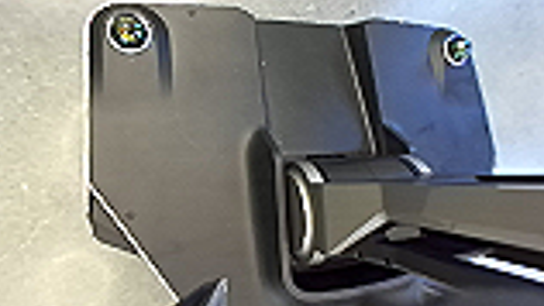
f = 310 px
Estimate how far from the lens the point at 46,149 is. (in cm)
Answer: Roughly 62.8 cm.
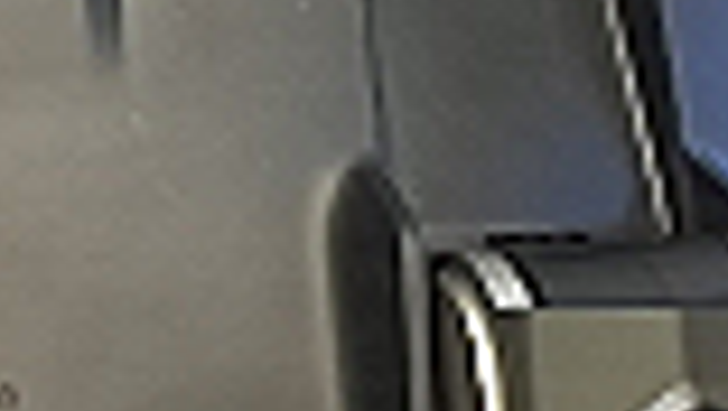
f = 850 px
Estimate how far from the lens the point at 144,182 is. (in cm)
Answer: Roughly 40.7 cm.
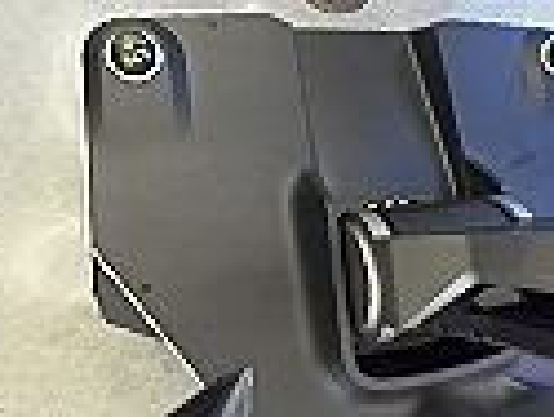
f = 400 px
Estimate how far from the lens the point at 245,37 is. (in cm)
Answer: Roughly 44.6 cm.
